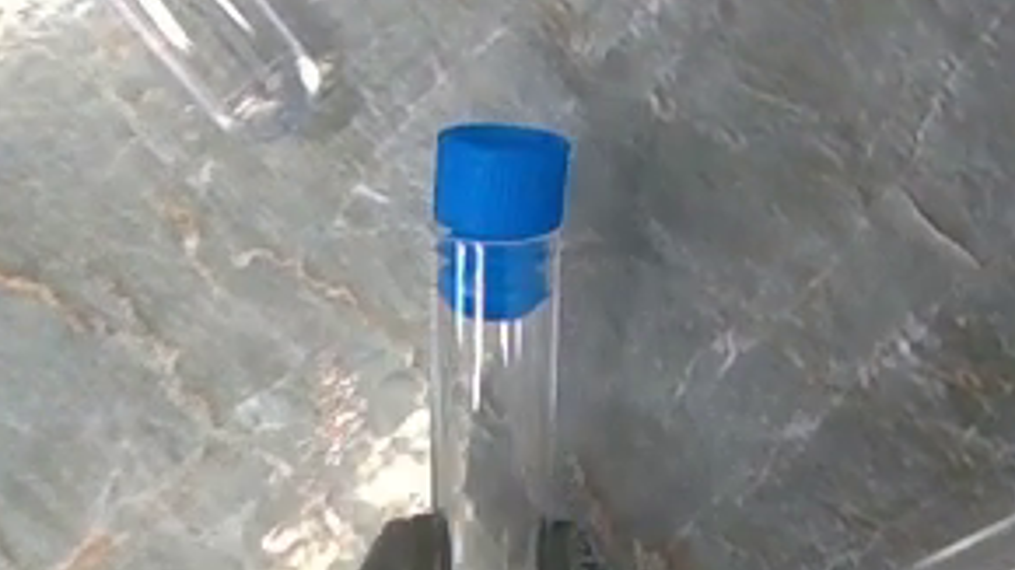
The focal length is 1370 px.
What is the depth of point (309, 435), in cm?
16.4
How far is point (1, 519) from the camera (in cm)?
17.5
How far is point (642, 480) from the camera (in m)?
0.16
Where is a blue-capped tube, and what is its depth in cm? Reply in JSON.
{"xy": [502, 176], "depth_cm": 12.6}
